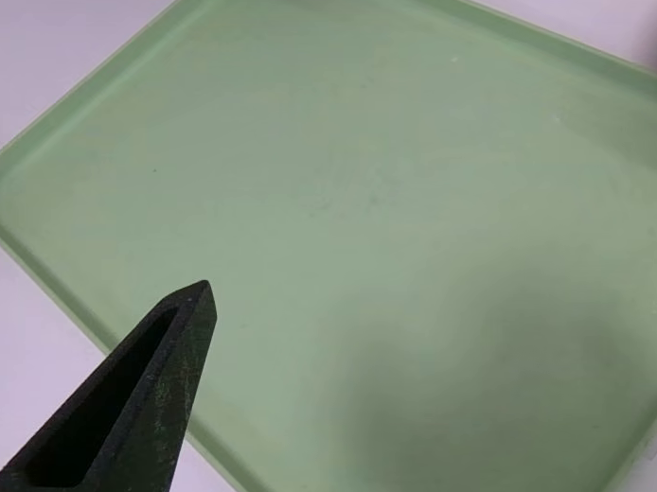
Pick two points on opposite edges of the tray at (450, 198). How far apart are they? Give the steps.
Actual span ≈ 27.3 cm
Edges: (197, 447), (593, 51)
Span in pixels = √((593 − 197)² + (447 − 51)²) = 560 px
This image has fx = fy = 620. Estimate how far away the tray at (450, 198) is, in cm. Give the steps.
Depth = focal length × actual span ÷ span in pixels = 620 × 27.3 ÷ 560 = 30.2 cm
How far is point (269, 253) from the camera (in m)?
0.30
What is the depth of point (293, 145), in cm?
33.3
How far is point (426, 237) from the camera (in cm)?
29.0
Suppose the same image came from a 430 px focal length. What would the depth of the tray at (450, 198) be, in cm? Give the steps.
Depth = focal length × actual span ÷ span in pixels = 430 × 27.3 ÷ 560 = 21.0 cm
